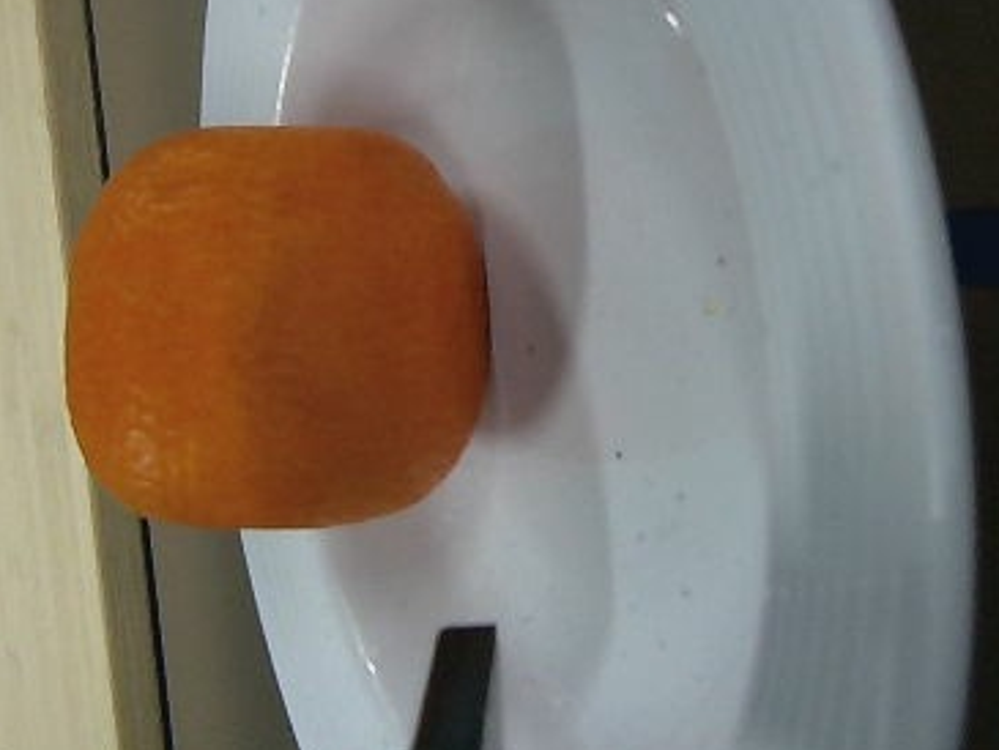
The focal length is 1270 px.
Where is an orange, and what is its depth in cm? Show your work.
Location: (277, 296)
Edge pixels: (67, 328), (485, 328)
Apparent span = 485 − 67 = 418 px
Real span ≈ 6.6 cm
Distance = focal length × real span ÷ apparent span = 1270 × 6.6 ÷ 418 = 20.1 cm
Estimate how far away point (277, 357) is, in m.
0.184
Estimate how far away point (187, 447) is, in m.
0.187
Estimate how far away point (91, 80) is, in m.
0.407
